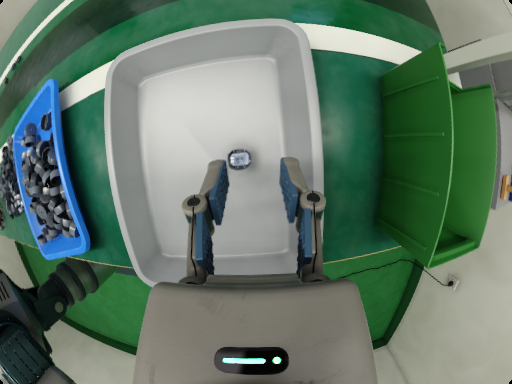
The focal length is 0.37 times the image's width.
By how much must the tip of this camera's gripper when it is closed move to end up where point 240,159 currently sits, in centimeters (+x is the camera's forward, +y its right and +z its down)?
(8.6, -1.7, -3.1)

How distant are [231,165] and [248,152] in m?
0.026

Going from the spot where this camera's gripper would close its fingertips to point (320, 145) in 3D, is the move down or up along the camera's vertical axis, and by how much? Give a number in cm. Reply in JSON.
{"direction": "up", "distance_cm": 4.1}

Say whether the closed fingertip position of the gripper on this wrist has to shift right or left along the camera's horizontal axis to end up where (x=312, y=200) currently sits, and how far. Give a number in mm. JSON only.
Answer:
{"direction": "right", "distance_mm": 32}

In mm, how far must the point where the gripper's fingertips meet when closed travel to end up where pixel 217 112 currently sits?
128

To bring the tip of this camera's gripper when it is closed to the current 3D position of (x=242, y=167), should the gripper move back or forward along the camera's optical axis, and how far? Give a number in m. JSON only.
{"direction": "forward", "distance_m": 0.091}

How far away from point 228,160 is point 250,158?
0.026 meters

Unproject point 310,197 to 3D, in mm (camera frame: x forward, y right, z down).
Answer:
(101, 30, 3)

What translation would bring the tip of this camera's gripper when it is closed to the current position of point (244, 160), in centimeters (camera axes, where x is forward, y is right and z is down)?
(8.6, -1.2, -3.0)

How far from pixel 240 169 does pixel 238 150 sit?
2.4cm

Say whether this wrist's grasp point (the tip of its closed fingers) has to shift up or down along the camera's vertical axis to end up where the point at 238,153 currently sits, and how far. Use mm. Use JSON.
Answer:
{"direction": "up", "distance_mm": 38}

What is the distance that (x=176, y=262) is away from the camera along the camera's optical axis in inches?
9.88

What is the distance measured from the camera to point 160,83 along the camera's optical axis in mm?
205

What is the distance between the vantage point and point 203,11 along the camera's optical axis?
0.185 metres

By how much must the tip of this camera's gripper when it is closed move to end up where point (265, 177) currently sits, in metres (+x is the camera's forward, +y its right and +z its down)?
(0.096, 0.013, -0.011)

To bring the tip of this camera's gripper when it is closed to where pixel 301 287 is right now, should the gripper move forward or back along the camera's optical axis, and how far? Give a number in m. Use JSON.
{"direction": "back", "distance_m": 0.084}

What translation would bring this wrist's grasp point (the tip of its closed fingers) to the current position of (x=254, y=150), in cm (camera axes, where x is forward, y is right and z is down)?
(8.9, 0.0, -4.3)

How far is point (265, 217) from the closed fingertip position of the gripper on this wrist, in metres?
0.115

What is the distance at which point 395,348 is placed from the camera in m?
1.089

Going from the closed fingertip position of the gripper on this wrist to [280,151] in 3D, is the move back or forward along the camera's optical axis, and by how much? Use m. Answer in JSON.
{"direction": "forward", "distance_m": 0.089}
